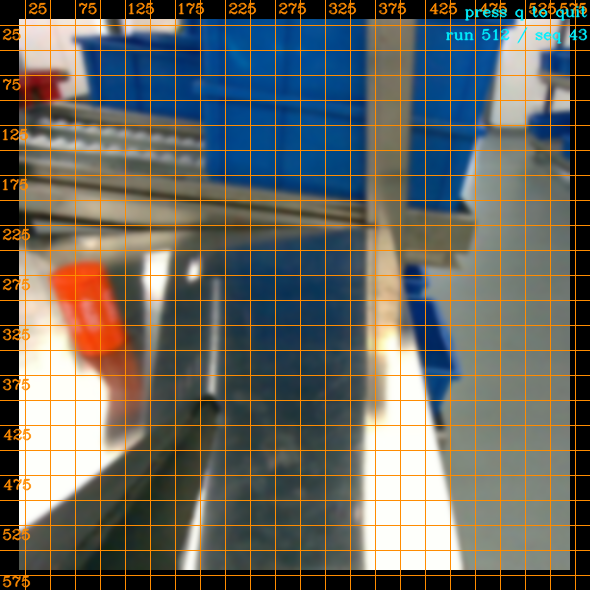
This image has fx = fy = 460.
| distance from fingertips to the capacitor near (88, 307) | 422 millimeters. |
